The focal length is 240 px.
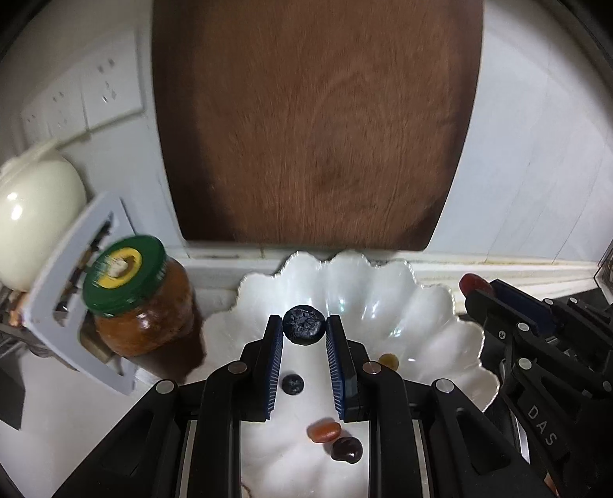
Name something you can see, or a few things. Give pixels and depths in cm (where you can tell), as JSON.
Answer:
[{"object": "cream teapot", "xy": [31, 225]}, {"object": "dark red grape", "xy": [346, 448], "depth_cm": 15.4}, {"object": "yellow fruit", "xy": [388, 360]}, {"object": "green-lidded jar", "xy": [141, 300], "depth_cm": 13.7}, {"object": "wooden cutting board", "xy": [315, 119], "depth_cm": 16.6}, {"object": "white rack", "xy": [76, 299]}]

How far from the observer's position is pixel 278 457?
6.11 inches

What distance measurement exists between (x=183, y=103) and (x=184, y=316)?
17.3cm

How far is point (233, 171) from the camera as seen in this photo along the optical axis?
194mm

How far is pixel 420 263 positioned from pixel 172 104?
34.1 cm

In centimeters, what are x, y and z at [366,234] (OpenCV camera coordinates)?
(5.9, -1.5, 23.5)

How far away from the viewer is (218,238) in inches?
9.48

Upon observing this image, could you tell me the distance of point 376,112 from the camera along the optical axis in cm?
16.0

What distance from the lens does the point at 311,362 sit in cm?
23.9

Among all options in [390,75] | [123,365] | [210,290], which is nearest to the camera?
[390,75]

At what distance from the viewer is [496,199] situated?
238 millimetres

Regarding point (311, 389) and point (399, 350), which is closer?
point (311, 389)

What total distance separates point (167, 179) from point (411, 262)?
1.016ft

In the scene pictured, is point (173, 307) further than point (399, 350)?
No

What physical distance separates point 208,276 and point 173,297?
0.136 metres

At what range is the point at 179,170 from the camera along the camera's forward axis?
189 millimetres

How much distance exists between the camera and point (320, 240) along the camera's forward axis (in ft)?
0.792

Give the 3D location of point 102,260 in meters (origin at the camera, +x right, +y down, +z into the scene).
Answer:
(-0.171, 0.007, 0.149)
